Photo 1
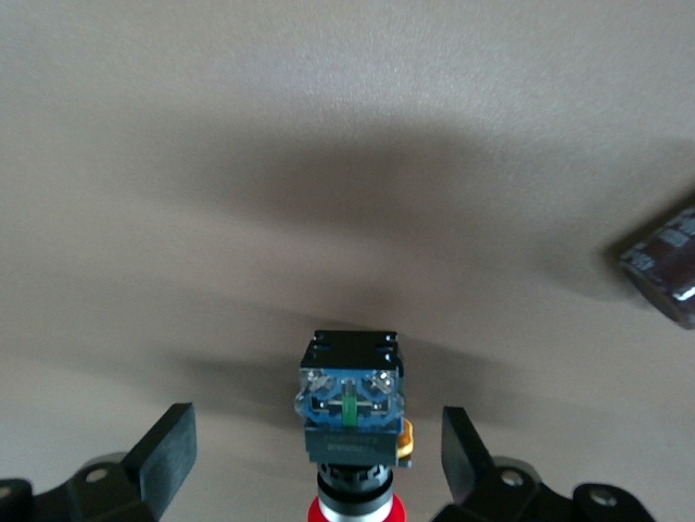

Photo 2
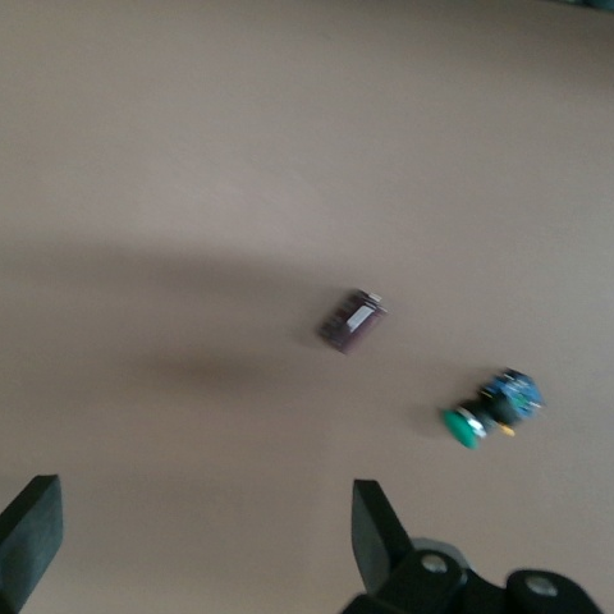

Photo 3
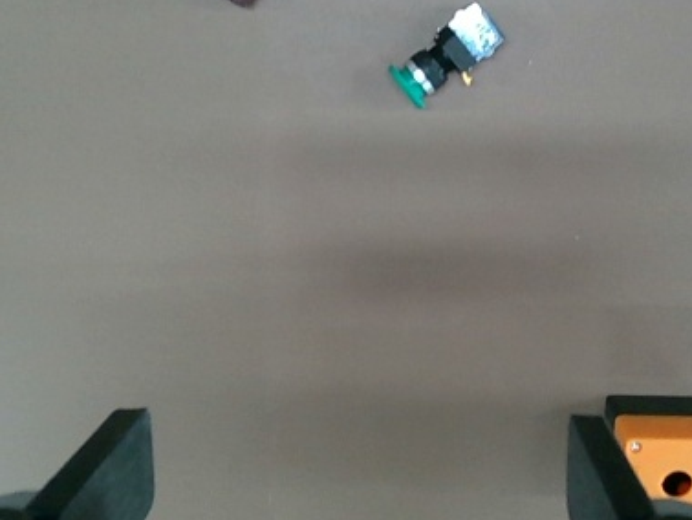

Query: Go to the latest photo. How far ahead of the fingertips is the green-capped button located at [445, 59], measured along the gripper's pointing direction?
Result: 34.0 centimetres
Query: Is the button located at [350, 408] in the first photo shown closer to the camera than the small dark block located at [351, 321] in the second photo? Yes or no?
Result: yes
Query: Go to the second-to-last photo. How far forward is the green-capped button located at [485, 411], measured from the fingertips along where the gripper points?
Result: 26.6 centimetres
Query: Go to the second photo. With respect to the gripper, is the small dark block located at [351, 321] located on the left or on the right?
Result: right
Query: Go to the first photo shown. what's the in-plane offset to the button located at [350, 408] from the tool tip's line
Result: 1.1 centimetres to the right and 1.5 centimetres up
